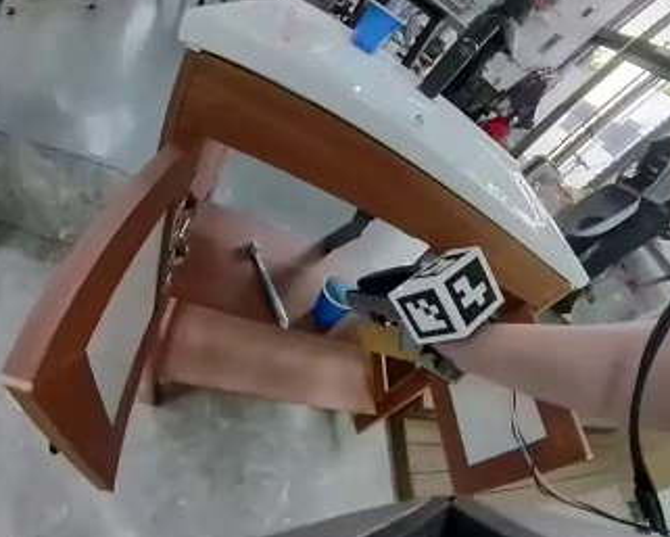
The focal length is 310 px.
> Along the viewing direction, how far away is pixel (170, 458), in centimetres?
Its depth is about 67 cm.
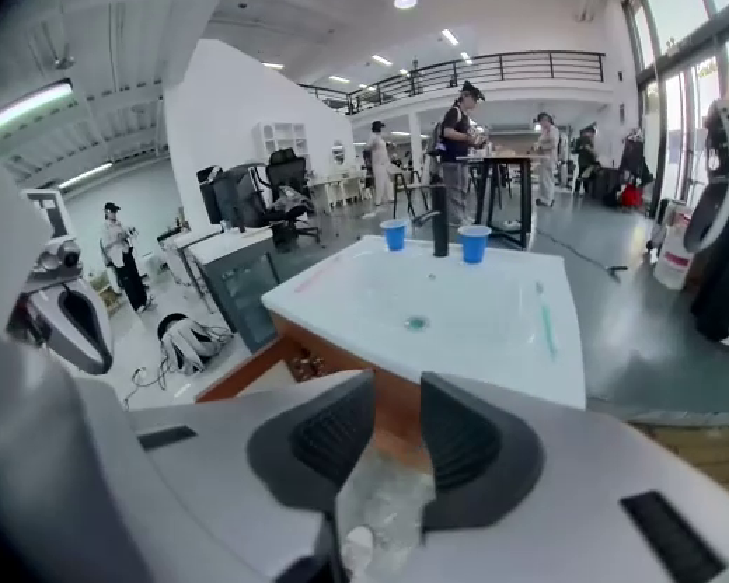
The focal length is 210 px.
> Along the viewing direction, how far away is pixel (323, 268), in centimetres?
Its depth is about 58 cm.
